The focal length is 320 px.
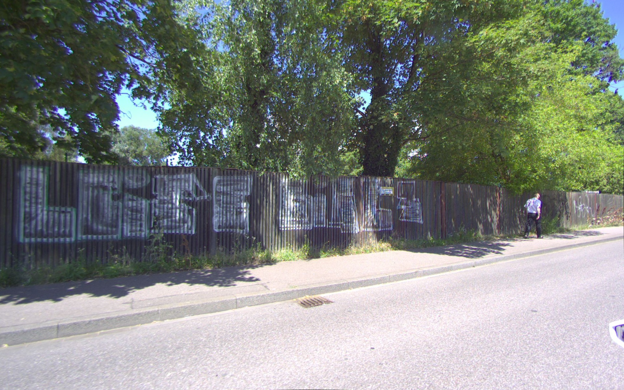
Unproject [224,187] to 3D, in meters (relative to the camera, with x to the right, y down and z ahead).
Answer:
(-2.03, -0.22, 7.20)

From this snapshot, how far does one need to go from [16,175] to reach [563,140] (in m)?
16.3

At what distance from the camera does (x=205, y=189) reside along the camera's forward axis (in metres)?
7.02

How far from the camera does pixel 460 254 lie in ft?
27.4

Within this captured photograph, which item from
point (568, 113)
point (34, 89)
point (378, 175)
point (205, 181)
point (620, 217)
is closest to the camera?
point (34, 89)

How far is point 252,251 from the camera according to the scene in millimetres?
7094

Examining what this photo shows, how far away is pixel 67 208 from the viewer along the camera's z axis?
5811 millimetres

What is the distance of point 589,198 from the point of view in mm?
20209

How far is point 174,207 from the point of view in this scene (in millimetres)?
6676

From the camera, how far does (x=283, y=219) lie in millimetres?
7912

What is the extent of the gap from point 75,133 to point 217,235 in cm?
344

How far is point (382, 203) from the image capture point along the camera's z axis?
9.61 meters

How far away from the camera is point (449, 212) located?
11591mm

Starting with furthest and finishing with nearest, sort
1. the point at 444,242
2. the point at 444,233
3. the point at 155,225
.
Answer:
the point at 444,233
the point at 444,242
the point at 155,225

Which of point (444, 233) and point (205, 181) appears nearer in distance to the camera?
point (205, 181)

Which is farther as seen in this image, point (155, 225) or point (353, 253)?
point (353, 253)

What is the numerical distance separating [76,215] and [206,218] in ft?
7.57

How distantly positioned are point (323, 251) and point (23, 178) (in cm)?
606

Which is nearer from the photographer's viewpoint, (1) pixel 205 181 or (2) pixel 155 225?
(2) pixel 155 225

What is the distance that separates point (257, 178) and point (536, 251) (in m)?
8.66

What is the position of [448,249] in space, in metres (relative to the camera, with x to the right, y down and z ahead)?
(3.80, 1.41, 9.08)

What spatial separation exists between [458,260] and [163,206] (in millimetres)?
6659

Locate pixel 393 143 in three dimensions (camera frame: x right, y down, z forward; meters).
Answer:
(2.66, -1.74, 10.83)
